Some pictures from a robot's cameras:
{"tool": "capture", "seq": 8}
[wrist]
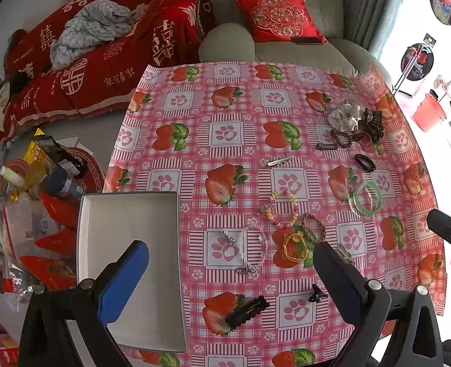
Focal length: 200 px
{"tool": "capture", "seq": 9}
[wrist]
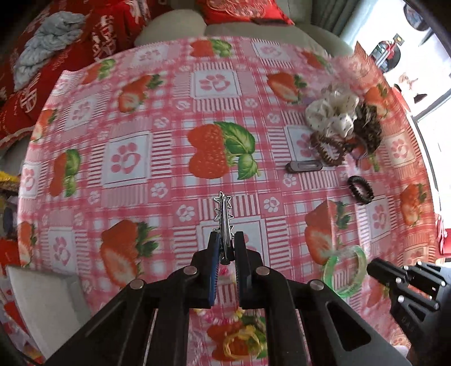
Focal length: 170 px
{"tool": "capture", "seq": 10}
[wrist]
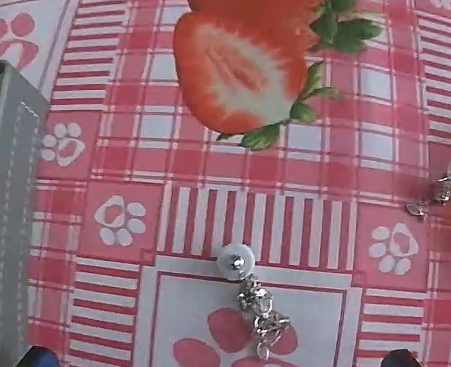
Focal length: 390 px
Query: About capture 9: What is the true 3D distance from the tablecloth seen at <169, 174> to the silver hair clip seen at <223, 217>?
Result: 10.5 centimeters
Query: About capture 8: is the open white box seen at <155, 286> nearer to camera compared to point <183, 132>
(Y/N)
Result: Y
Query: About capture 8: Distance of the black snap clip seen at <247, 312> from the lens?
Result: 28.7 centimeters
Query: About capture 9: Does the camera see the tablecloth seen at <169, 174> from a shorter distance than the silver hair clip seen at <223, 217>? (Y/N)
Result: N
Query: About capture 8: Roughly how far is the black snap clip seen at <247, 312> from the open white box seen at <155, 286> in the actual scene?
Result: 17.1 centimeters
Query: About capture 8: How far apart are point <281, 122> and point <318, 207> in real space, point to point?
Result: 21.6 centimeters
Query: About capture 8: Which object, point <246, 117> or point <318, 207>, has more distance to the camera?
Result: point <246, 117>
